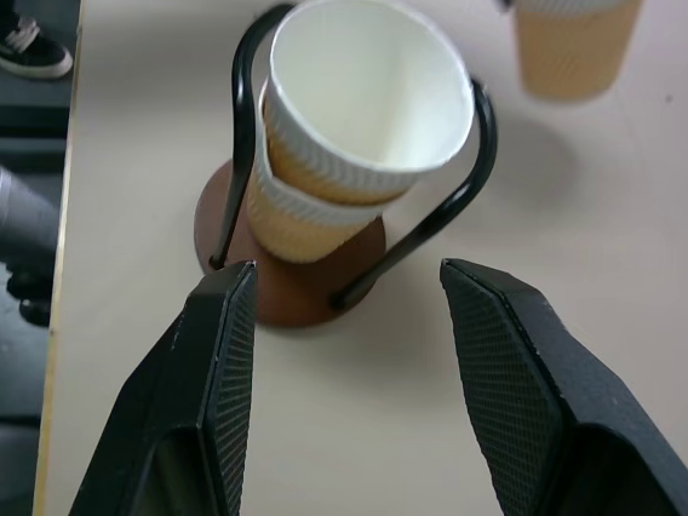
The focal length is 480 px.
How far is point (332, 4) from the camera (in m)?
0.171
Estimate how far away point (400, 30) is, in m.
0.183
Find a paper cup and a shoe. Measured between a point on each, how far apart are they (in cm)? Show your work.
Paper cup: pixel (371, 104), depth ≈ 21.3 cm
Shoe: pixel (27, 52), depth ≈ 107.9 cm
Offset in the image plane ≈ 74.0 cm
Depth offset = 107.9 - 21.3 = 86.6 cm
Total distance = sqrt(offset in the image plane^2 + depth offset^2) = sqrt(74.0^2 + 86.6^2) = 113.9 cm
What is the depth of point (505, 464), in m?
0.073
